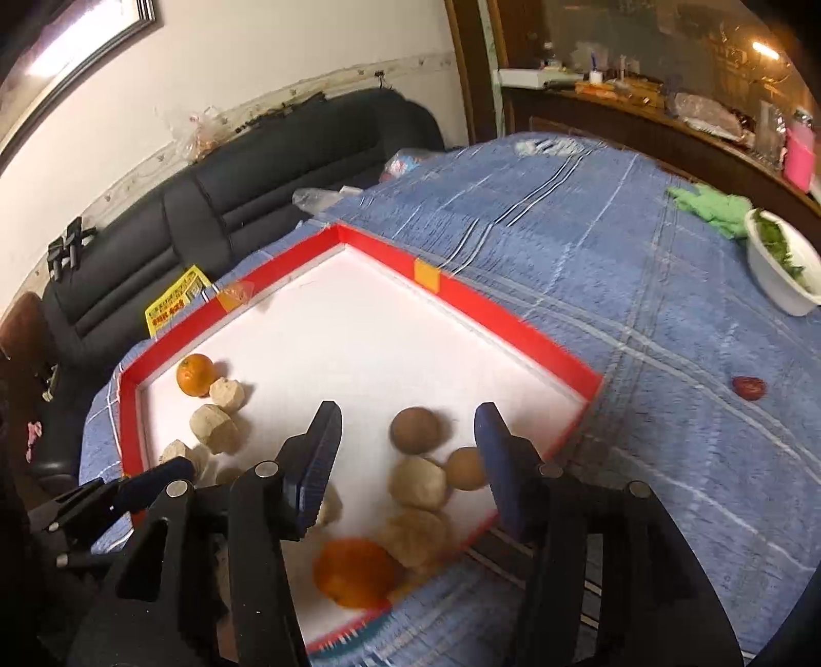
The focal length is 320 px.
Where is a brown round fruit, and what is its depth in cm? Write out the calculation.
Location: (414, 430)
Endpoints: (390, 439), (439, 422)
Size in pixels = sqrt((439 - 390)^2 + (439 - 422)^2) = 52 px
Physical size: about 2.6 cm
Depth = focal length * physical size / size in pixels = 320 * 2.6 / 52 = 16.0 cm
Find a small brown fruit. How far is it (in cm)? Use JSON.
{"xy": [465, 468], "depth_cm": 12.9}
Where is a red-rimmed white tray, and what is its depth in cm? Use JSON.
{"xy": [426, 275], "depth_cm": 21.8}
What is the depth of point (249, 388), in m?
0.200
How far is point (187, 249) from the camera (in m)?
0.849
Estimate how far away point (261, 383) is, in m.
0.202
